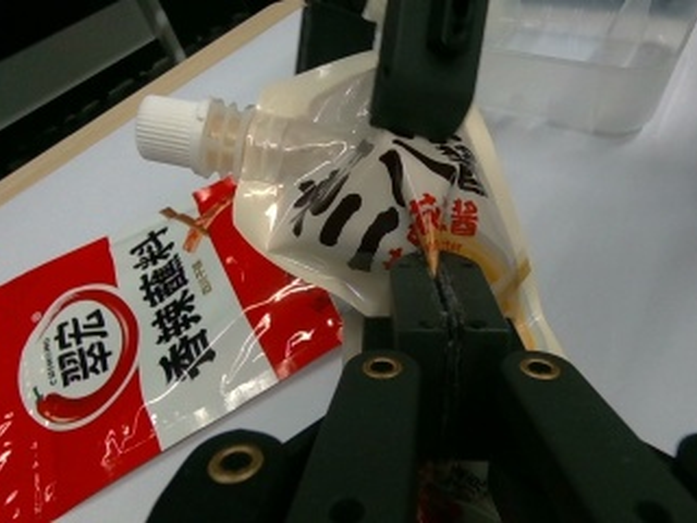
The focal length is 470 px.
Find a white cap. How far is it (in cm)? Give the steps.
Position in the image: (170, 118)
Endpoints: (174, 99), (174, 164)
Size in pixels = 164 - 99 = 65 px
Physical size ~ 1.6 cm
Distance = focal length * physical size / size in pixels = 470 * 1.6 / 65 = 11.6 cm
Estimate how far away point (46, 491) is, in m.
0.206
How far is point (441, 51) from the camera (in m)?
0.097
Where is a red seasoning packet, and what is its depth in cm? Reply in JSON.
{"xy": [92, 360], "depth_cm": 24.5}
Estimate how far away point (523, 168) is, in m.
0.295
